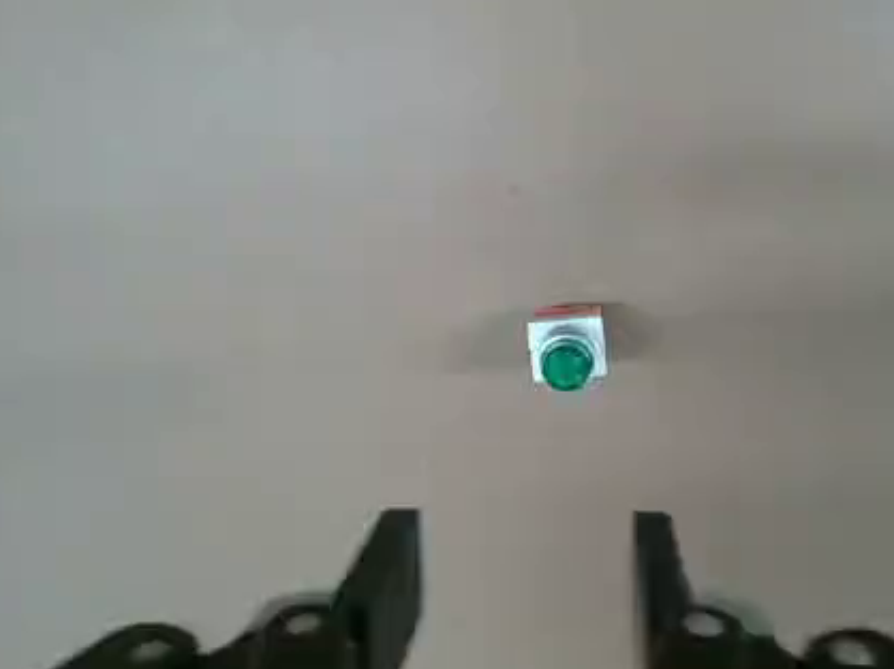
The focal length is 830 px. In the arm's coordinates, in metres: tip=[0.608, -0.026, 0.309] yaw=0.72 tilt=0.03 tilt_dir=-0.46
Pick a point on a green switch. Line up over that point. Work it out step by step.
Green switch: pixel (569, 351)
Where the gripper would land: (560, 293)
Error right in the image ≈ 0.005 m
Error up in the image ≈ -0.018 m
Image right, in the arm's axes = (cos(yaw), sin(yaw)) = (cos(0.72), sin(0.72)) = (0.752, 0.659)
Image up, in the arm's axes = (-sin(yaw), cos(yaw)) = (-0.659, 0.752)
Move = error right × image right + error up × image up = 0.005 × (0.752, 0.659) + (-0.018) × (-0.659, 0.752) = (0.016, -0.010) m
New position = tip + move = (0.608, -0.026) + (0.016, -0.010) = (0.624, -0.036) m
Distance to move = √(0.016² + (-0.010)²) = 0.019 m
Lined up before moving (within 0.02 m)? 0.019 < 0.02, so yes
